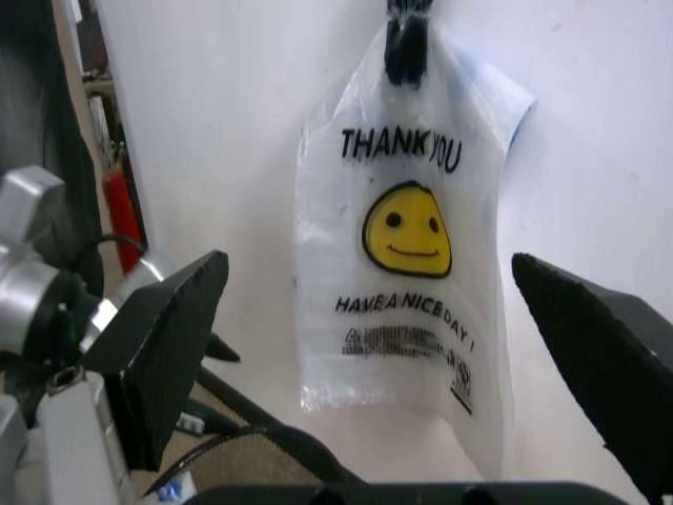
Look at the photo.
Would you say the spot at (349,298) or the spot at (282,182) is farther from the camera? Reply in plain English.
Depth comparison of the spot at (349,298) and the spot at (282,182): the farther is the spot at (282,182).

Would you say the spot at (302,163) or the spot at (283,457) is farther from the camera? Reply in plain English.
Depth comparison of the spot at (302,163) and the spot at (283,457): the farther is the spot at (283,457).

Would you say the spot at (265,85) or the spot at (549,239) is farther from the camera? Reply in plain English.
Depth comparison of the spot at (265,85) and the spot at (549,239): the farther is the spot at (265,85).

Judge whether the spot at (337,285) lies more than 280 mm away from the camera. Write 1 for yes and 0 for no.
1

How far is the spot at (282,182) to the spot at (549,239)? Answer in mm. Reply in plain English.
As the crow flies, the spot at (282,182) to the spot at (549,239) is 370 mm.

